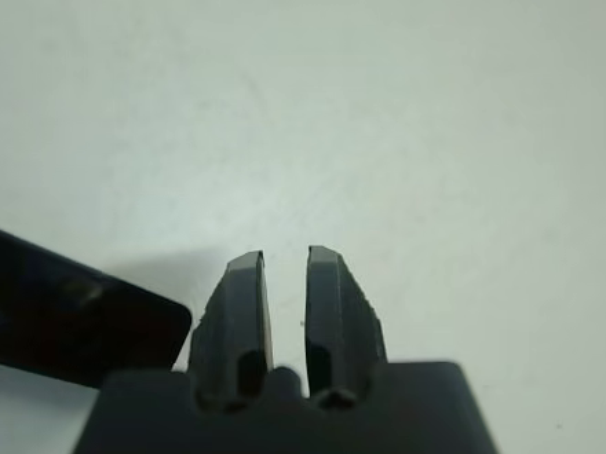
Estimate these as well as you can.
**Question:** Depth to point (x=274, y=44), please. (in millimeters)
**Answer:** 155 millimeters

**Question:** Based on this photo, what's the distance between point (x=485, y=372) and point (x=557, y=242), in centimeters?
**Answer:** 11.9 centimeters

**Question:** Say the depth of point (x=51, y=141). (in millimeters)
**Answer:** 109 millimeters

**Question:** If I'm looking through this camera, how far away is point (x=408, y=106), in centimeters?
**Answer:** 19.9 centimeters

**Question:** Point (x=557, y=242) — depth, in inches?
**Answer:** 11.6 inches

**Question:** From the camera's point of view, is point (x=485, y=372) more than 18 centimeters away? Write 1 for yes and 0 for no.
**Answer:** 1

